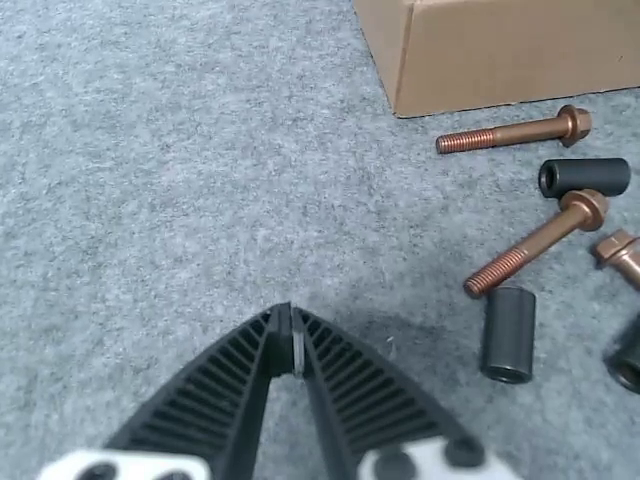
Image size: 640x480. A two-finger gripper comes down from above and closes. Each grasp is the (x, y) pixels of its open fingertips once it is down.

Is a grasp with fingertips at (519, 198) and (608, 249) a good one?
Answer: No

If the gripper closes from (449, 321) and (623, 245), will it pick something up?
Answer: No

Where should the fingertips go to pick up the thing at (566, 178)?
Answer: [[485, 228], [572, 275]]

